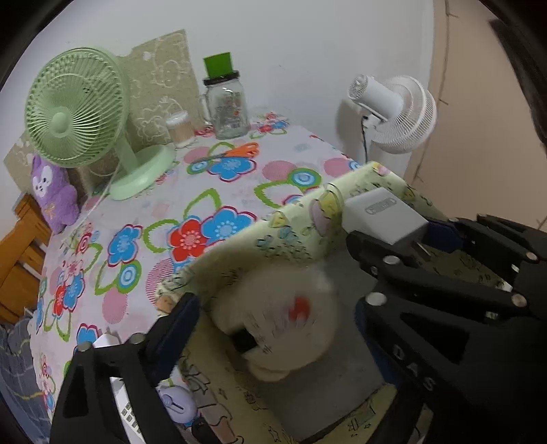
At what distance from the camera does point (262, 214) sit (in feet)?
0.861

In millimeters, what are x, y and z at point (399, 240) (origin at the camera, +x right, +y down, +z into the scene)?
(69, 1, 103)

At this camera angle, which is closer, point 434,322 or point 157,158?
point 434,322

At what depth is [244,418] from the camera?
0.081 m

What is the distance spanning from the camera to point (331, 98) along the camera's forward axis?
1.867 ft

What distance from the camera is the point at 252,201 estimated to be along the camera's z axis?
0.279 m

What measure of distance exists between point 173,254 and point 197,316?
170 mm

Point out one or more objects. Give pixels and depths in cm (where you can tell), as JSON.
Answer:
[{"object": "remote", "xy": [127, 406]}, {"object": "yellow patterned fabric box", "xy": [294, 232], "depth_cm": 14.7}]

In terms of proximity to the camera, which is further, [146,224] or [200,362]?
[146,224]

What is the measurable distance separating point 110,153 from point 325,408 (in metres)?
0.629

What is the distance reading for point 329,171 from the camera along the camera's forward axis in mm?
302

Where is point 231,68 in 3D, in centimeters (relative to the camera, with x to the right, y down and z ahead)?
(-8.2, -31.8, 29.0)

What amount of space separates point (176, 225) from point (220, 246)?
182 mm

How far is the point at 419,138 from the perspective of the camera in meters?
0.445

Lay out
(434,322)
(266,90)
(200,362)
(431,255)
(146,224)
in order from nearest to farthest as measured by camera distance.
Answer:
(434,322) → (200,362) → (431,255) → (146,224) → (266,90)

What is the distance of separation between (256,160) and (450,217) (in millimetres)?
1150

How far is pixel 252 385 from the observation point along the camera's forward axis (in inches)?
5.40

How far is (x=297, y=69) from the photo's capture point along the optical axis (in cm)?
45.3
